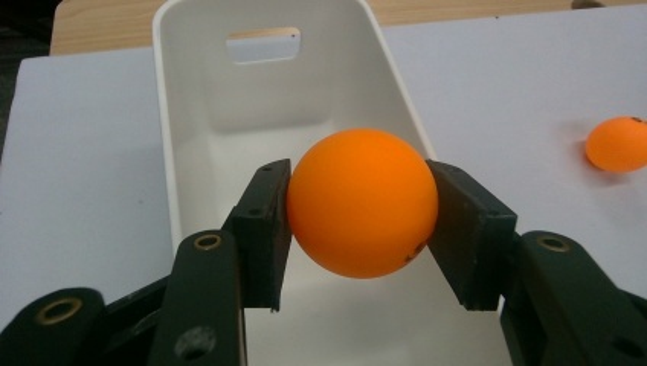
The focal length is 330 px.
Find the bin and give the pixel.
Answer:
(199, 107)

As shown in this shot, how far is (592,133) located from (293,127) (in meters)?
0.22

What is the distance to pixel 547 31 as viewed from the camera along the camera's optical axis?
0.32 metres

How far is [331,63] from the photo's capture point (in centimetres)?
20.0

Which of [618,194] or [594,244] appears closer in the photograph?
[594,244]

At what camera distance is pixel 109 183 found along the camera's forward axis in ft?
0.69

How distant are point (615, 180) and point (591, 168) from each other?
0.02m

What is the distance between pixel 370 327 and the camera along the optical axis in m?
0.19

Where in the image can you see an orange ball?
(362, 202)

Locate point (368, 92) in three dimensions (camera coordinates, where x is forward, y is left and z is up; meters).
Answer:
(0.173, -0.023, 0.048)

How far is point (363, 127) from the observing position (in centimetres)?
19.0

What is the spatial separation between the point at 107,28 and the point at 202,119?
0.17 metres

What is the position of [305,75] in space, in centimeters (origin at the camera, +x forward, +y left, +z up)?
(20.6, 1.1, 6.7)

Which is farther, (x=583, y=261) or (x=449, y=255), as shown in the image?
(x=449, y=255)

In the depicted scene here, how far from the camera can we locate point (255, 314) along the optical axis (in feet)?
0.60

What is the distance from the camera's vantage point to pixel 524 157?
0.25 metres

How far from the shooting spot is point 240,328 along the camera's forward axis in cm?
5.1

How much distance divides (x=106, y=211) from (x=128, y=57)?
0.418 feet

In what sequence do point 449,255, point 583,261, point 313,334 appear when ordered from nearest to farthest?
1. point 583,261
2. point 449,255
3. point 313,334
